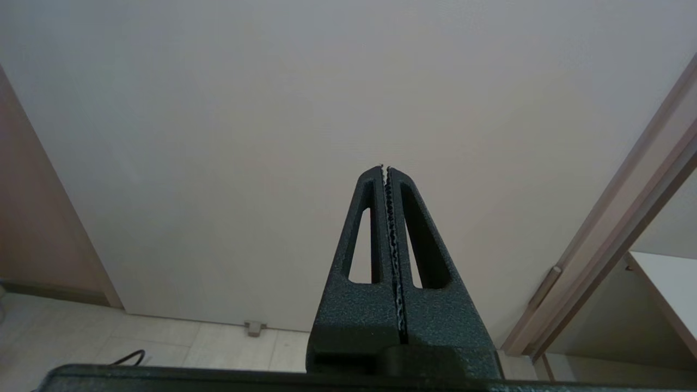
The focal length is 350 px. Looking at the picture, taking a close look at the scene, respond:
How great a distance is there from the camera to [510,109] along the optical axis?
471 millimetres

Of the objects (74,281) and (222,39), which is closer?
(222,39)

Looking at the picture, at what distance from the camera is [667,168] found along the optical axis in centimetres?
48.8

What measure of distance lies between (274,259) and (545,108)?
1.718 feet

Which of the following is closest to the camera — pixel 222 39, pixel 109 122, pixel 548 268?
pixel 222 39

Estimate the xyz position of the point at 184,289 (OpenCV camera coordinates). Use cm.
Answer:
(-36.4, 20.2, 77.1)

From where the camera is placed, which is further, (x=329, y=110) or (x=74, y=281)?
(x=74, y=281)

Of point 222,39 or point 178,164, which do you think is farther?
point 178,164

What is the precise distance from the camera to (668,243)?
1.852 ft

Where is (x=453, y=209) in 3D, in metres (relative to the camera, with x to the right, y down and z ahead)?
(0.172, 0.019, 0.580)

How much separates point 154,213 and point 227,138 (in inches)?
9.23

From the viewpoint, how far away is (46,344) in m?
0.800

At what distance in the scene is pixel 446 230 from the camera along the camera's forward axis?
61.2 centimetres

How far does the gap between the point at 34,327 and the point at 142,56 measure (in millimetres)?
771

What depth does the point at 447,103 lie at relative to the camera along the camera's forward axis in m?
0.475

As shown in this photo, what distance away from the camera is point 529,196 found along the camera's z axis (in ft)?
1.814

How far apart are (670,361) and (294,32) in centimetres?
100.7

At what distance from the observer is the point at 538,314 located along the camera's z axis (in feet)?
2.347

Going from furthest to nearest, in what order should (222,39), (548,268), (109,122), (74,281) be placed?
(74,281) → (548,268) → (109,122) → (222,39)

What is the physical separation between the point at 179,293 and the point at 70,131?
398 mm

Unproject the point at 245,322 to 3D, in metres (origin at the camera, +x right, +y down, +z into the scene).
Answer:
(-0.245, 0.292, 0.826)

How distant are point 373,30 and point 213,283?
0.597 meters

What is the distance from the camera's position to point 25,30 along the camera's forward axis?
0.466 m
